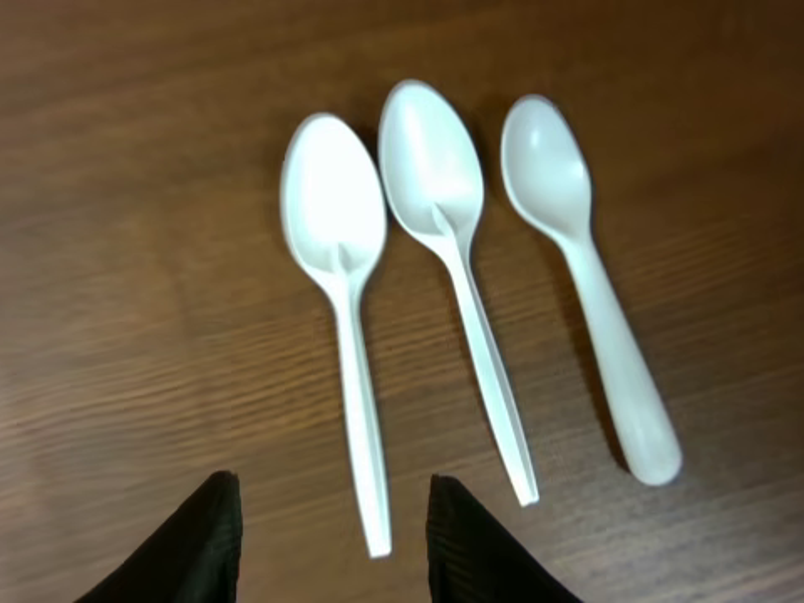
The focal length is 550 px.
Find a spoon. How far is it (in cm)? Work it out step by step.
Position in the image: (545, 170)
Endpoints: (515, 102), (667, 482)
Span in the image = √((667 − 515)² + (482 − 102)²) = 409 px
Physical span ≈ 16.2 cm
Depth = focal length × physical span ÷ span in the image = 550 × 16.2 ÷ 409 = 21.8 cm
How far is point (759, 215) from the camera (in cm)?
22.8
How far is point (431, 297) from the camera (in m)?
0.216
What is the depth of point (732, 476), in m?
0.226
